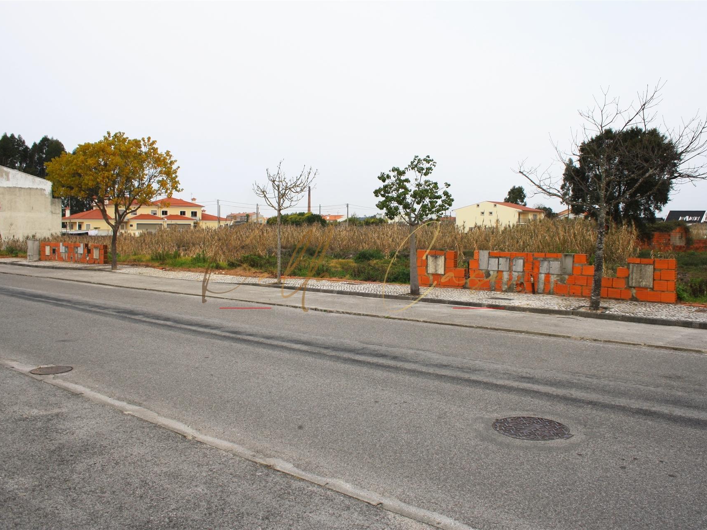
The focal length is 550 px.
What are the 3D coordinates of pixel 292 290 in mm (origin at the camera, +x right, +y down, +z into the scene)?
(-1978, 812, 17788)

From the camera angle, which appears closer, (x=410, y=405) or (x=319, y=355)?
(x=410, y=405)

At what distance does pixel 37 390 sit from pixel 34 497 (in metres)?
2.83

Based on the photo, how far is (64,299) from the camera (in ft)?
48.7

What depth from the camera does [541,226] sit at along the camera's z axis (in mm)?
22474

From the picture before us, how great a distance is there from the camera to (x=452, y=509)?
3510 millimetres

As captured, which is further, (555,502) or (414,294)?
(414,294)

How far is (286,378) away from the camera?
6.74 meters

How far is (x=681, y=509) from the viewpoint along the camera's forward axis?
138 inches

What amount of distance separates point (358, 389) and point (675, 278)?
1117 centimetres

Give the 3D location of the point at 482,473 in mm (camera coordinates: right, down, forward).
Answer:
(956, 1546, 4042)

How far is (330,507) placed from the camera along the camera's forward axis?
3544 mm

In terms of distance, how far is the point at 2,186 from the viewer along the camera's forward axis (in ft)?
175

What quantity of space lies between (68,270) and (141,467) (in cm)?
2513

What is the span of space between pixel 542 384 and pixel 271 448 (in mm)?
3547

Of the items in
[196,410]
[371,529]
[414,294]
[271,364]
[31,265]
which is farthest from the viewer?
[31,265]

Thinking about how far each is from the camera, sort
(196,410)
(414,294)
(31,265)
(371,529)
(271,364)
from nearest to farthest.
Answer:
(371,529), (196,410), (271,364), (414,294), (31,265)

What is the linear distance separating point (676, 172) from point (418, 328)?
7722mm

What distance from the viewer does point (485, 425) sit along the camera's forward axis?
5076mm

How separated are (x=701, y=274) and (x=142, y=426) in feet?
60.1

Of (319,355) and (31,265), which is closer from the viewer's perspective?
(319,355)

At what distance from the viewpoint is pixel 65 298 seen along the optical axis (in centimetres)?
1506

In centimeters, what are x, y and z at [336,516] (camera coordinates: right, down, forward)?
(-10, 157, 343)
